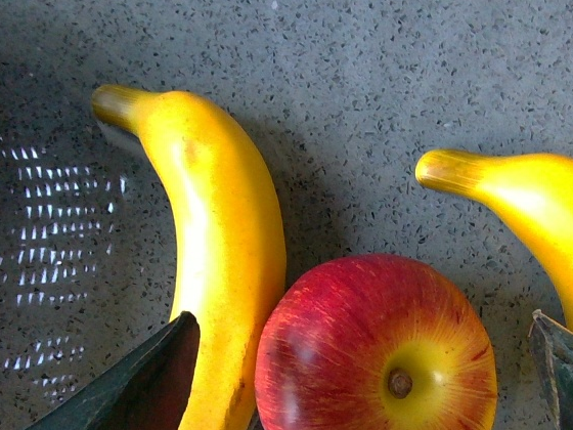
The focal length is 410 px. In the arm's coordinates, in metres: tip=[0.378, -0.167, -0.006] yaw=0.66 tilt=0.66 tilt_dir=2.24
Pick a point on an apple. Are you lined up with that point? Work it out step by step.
Apple: pixel (376, 370)
Where the gripper would land if it went straight down: (358, 326)
Gap right in the picture ≈ 0.005 m
Gap up in the picture ≈ -0.011 m
Picture right, in the arm's axes = (cos(yaw), sin(yaw)) = (cos(0.66), sin(0.66)) = (0.790, 0.613)
Picture up, in the arm's axes = (-sin(yaw), cos(yaw)) = (-0.613, 0.790)
Move = gap right × picture right + gap up × picture up = 0.005 × (0.790, 0.613) + (-0.011) × (-0.613, 0.790) = (0.011, -0.006) m
New position = tip + move = (0.378, -0.167) + (0.011, -0.006) = (0.389, -0.173) m
Length of the move = √(0.011² + (-0.006)²) = 0.013 m
Lined up (within 0.02 m)? 0.013 < 0.02, so yes
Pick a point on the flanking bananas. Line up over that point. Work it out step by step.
Flanking bananas: pixel (217, 247)
Where the gripper would land if it went straight down: (358, 326)
Gap right in the picture ≈ -0.046 m
Gap up in the picture ≈ 0.024 m
Picture right, in the arm's axes = (cos(yaw), sin(yaw)) = (cos(0.66), sin(0.66)) = (0.790, 0.613)
Picture up, in the arm's axes = (-sin(yaw), cos(yaw)) = (-0.613, 0.790)
Move = gap right × picture right + gap up × picture up = -0.046 × (0.790, 0.613) + 0.024 × (-0.613, 0.790) = (-0.051, -0.009) m
New position = tip + move = (0.378, -0.167) + (-0.051, -0.009) = (0.327, -0.176) m
Length of the move = √((-0.051)² + (-0.009)²) = 0.052 m
Lined up before the move (within 0.02 m)? 0.052 ≥ 0.02, so no
